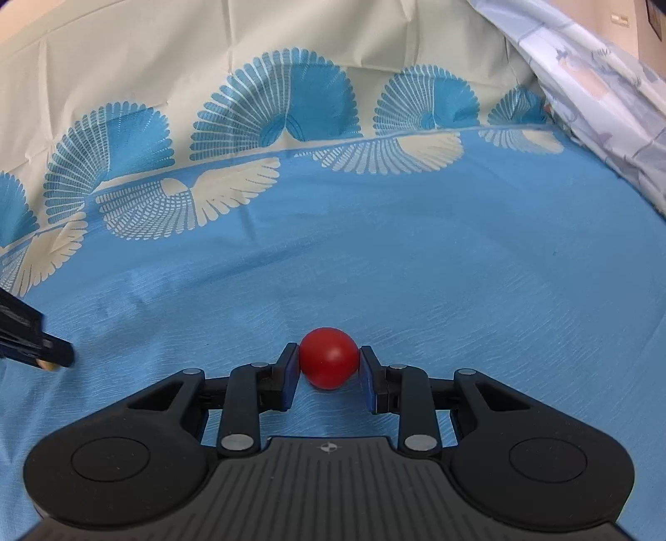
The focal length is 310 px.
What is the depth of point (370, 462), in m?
0.05
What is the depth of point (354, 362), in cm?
12.8
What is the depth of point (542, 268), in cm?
19.9
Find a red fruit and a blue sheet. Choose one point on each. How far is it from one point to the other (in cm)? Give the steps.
Red fruit: at (327, 352), depth ≈ 12.5 cm
Blue sheet: at (521, 267), depth ≈ 20.2 cm
Gap in the image plane ≈ 14.9 cm
Depth gap = 20.2 − 12.5 = 7.7 cm
Distance = √(gap in the image plane² + depth gap²) = √(14.9² + 7.7²) = 16.8 cm
